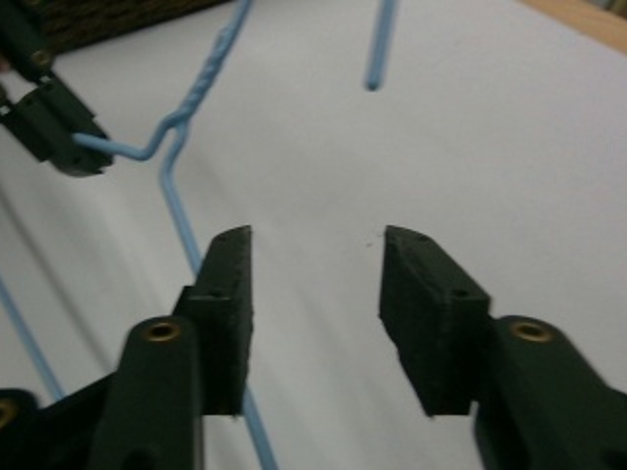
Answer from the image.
Guess how far point column 557, row 198 is from the lens. Measure in cm. Answer: 26.5
Point column 277, row 392 further away than point column 543, row 216? Answer: No.
Say how far point column 93, row 257 is from point column 584, row 322. Measure in cm. Answer: 25.6
Is it point column 177, row 149 or point column 584, row 322 that's closer to the camera? Answer: point column 584, row 322
